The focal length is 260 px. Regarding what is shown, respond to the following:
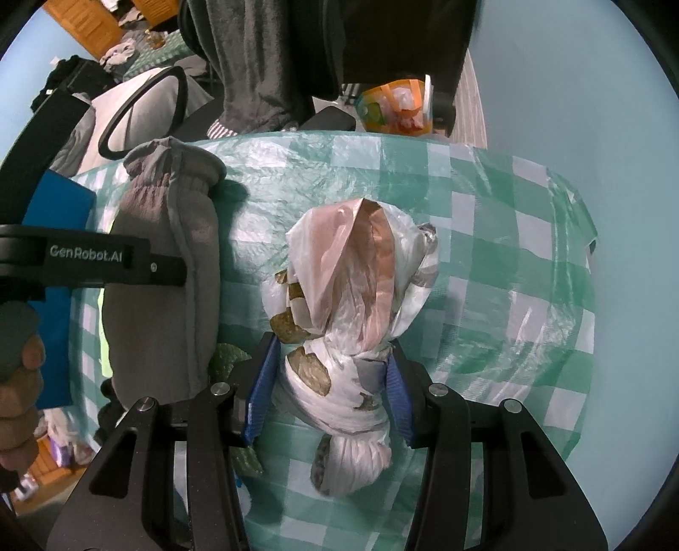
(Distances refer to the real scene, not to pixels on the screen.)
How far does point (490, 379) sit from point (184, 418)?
0.164 meters

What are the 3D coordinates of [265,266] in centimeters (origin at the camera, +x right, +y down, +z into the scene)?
(-4.2, -0.5, 17.4)

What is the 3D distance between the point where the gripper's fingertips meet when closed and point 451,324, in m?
0.076

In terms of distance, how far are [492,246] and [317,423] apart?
5.80 inches

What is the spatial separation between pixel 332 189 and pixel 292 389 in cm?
13.1

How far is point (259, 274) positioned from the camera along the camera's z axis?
0.570ft

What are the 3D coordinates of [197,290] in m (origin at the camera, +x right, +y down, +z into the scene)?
(-0.085, 0.011, 0.156)

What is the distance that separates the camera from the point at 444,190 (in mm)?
160

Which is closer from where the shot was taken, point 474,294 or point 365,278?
point 365,278

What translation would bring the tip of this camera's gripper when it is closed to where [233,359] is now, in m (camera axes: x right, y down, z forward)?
(-0.065, 0.021, 0.032)

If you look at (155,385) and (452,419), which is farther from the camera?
(155,385)

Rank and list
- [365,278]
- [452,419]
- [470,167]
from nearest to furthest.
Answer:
[452,419] < [365,278] < [470,167]

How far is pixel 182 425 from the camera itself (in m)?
0.061

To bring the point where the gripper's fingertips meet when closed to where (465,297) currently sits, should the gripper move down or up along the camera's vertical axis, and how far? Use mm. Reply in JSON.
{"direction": "up", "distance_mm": 22}

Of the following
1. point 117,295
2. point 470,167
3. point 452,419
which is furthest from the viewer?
point 470,167

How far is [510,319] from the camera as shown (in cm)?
13.7

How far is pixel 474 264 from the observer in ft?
0.487

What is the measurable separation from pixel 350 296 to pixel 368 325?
0.013m

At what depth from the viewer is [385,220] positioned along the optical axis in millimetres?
87

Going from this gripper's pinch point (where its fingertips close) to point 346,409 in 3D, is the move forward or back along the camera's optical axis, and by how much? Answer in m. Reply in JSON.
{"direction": "back", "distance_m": 0.034}

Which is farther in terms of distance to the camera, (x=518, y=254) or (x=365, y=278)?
(x=518, y=254)

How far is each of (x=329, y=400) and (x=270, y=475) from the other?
11.8cm

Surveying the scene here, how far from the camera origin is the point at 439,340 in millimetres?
145

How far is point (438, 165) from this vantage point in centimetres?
16.3

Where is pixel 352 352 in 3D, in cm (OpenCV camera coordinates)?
(0.9, 2.9, 9.5)

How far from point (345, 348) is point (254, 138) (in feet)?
0.614

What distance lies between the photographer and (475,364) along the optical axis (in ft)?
0.449
